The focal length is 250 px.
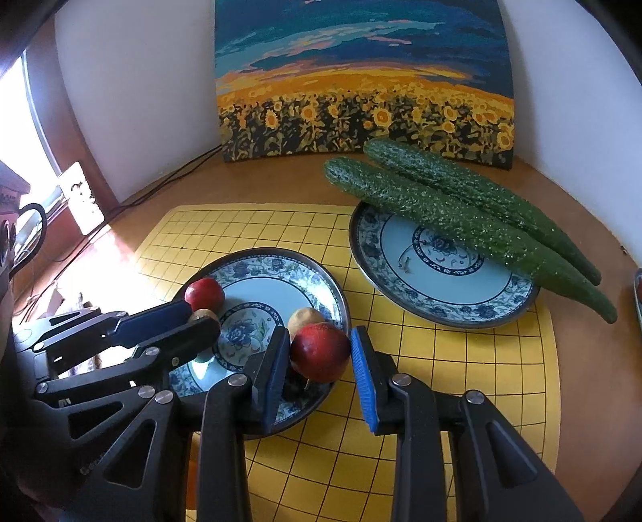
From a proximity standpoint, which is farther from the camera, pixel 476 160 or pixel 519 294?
pixel 476 160

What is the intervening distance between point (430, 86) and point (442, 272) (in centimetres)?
28.3

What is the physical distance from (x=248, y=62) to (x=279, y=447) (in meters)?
0.486

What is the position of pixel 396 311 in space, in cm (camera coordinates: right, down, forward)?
(5.3, 3.0, 16.7)

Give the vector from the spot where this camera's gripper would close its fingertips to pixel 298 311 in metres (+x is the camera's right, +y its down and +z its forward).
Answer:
(-0.015, -0.010, 0.021)

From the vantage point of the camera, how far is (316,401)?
12.1cm

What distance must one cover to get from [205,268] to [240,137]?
28.1 centimetres

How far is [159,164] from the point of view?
0.415m

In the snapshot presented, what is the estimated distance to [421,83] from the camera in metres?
0.259

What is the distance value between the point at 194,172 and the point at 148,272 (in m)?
0.255

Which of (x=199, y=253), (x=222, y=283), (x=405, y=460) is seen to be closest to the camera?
(x=405, y=460)

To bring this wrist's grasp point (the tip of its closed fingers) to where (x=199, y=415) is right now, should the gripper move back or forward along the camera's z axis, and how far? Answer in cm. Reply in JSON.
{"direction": "back", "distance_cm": 6.6}

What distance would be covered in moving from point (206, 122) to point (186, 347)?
476 millimetres

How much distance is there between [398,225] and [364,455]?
0.606 feet

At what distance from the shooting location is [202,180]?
37.0cm

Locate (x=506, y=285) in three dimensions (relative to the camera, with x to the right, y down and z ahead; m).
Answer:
(0.147, 0.013, 0.156)

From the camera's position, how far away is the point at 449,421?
0.062 metres

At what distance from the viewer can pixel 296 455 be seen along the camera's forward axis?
114 millimetres

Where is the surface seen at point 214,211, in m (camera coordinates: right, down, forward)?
(-0.134, -0.073, 0.284)

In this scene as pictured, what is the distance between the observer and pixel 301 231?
23.6 cm

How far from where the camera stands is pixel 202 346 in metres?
0.121

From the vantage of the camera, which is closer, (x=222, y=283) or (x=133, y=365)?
(x=133, y=365)

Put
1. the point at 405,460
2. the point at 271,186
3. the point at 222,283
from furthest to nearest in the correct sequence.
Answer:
the point at 271,186, the point at 222,283, the point at 405,460

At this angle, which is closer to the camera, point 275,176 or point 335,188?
point 335,188

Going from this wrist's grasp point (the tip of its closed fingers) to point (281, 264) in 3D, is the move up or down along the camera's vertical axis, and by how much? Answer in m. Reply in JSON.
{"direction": "up", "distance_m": 0.041}

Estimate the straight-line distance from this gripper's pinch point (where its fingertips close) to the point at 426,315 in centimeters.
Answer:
6.5

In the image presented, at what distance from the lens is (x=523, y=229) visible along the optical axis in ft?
0.469
